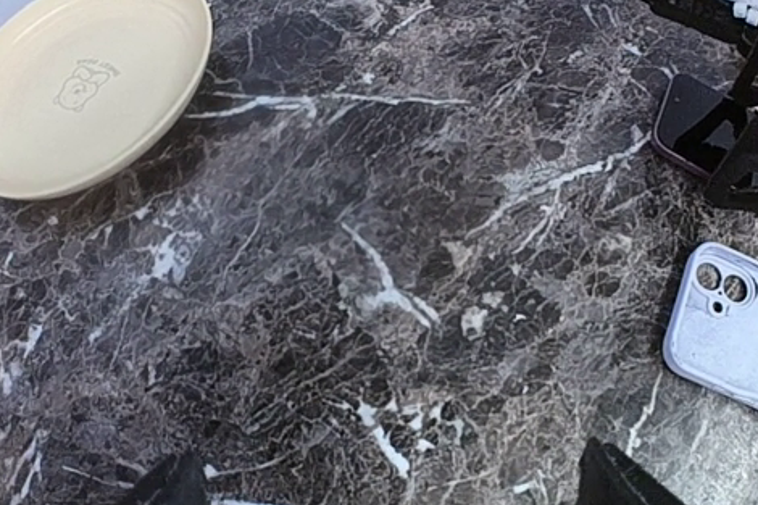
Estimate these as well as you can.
Question: The phone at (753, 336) fixed: must the gripper move left to align with it? (Y/N)
Answer: N

Question: Pretend the robot grabs the phone and brings it to the tan plate at (91, 73). Does the gripper carry it left or right in the frame?
Answer: left

Question: Will moving the gripper forward by 8 centimetres overshoot the phone at the fingertips? (Y/N)
Answer: N

Question: With this view, which vertical direction should the gripper go to line up with the tan plate at (91, 73)?
Answer: up

Question: If the robot picked up the phone and carried it over to the tan plate at (91, 73), would it move up or down in the image?
Answer: up

